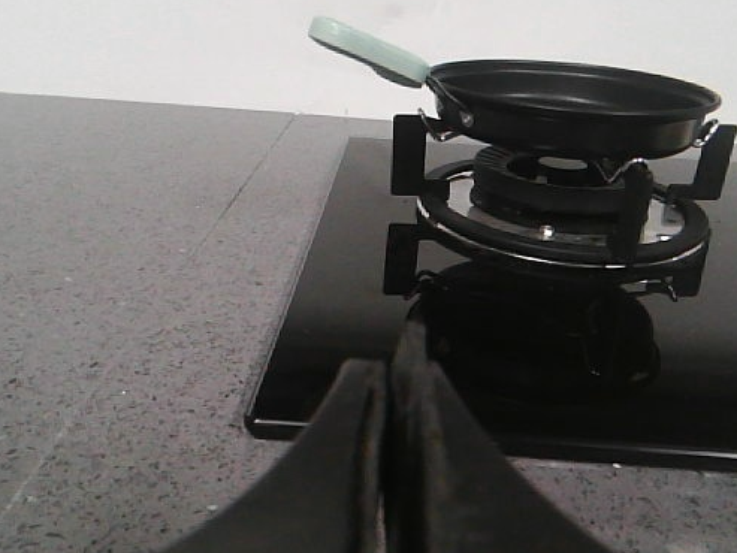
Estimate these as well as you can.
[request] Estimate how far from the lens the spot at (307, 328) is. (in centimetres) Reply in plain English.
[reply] The spot at (307, 328) sits about 32.0 cm away.
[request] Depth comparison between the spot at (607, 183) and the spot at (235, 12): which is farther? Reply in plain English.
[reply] The spot at (235, 12), it's more distant.
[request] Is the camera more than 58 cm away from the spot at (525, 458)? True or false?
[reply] false
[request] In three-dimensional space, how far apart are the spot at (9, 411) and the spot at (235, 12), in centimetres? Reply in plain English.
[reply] About 51.8 cm.
